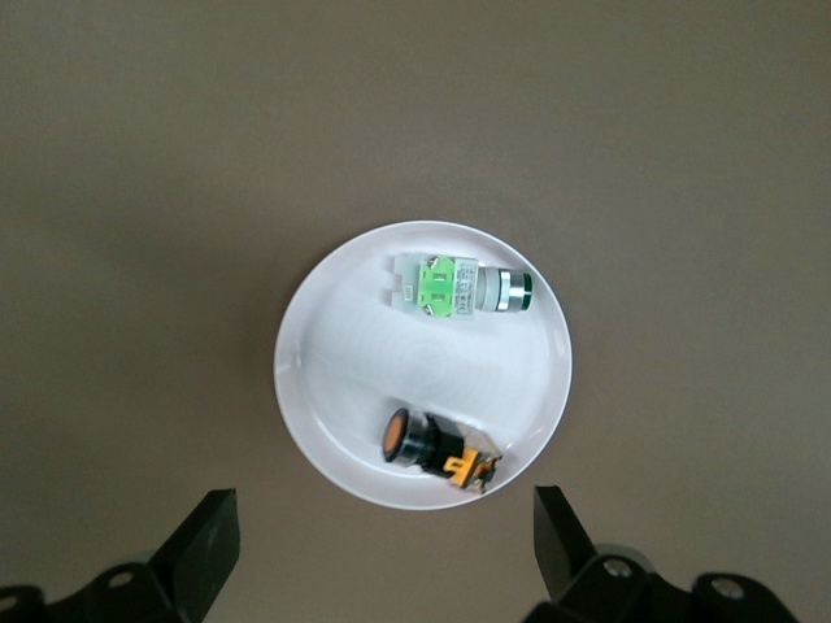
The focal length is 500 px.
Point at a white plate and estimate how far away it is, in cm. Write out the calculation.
Pixel: (356, 360)
Edge pixels: (274, 366), (570, 366)
Size in the image = 570 - 274 = 296 px
Real size ≈ 18.7 cm
Depth = focal length * real size / size in the image = 500 * 18.7 / 296 = 31.6 cm
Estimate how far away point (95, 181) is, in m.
0.300
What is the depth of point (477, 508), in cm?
34.9
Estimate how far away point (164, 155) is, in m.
0.301
